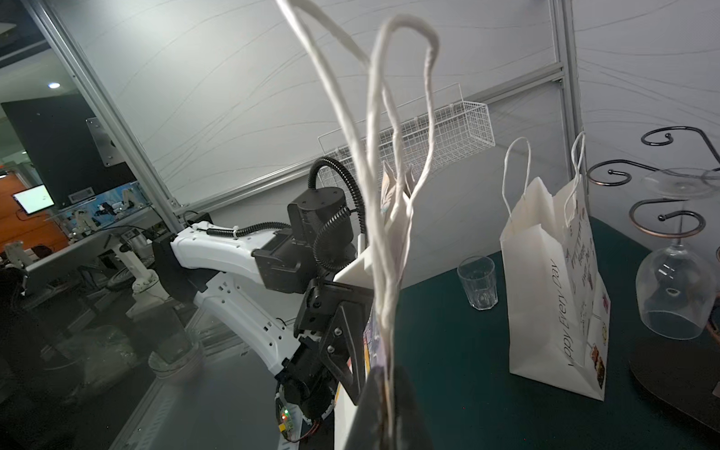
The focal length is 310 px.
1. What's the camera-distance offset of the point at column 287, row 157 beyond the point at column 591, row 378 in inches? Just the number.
11.4
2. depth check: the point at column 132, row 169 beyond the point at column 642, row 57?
Yes
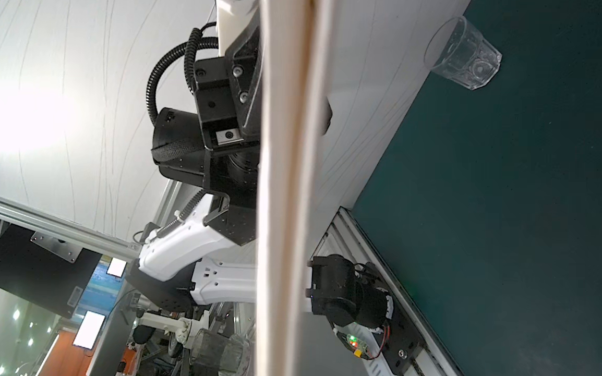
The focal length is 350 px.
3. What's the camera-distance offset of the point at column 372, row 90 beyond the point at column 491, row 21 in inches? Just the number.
4.2
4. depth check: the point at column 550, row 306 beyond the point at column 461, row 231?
No
